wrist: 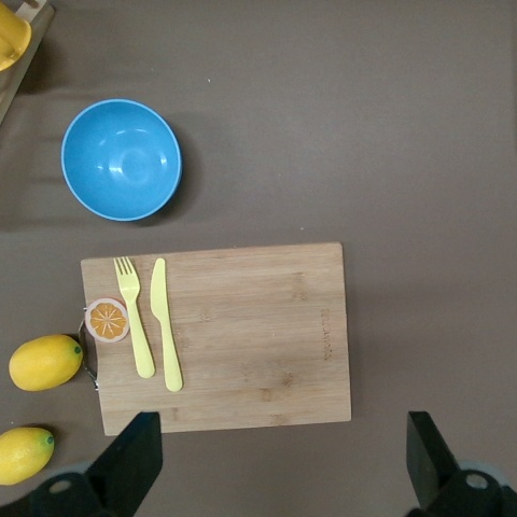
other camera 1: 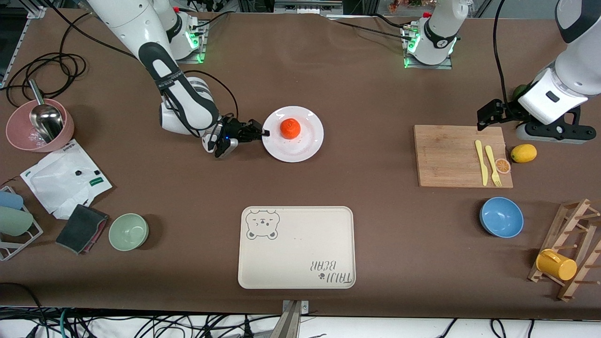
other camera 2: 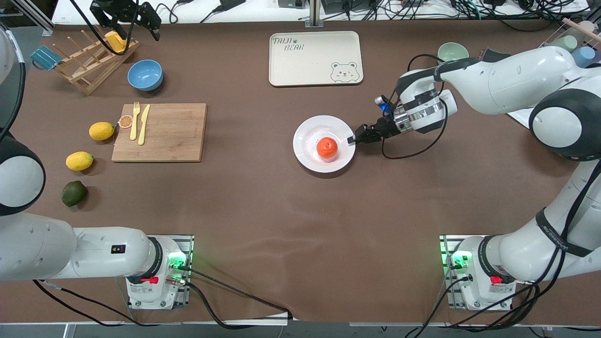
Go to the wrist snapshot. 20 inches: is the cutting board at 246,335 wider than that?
No

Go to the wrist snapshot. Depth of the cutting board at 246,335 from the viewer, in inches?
Roughly 21.1 inches

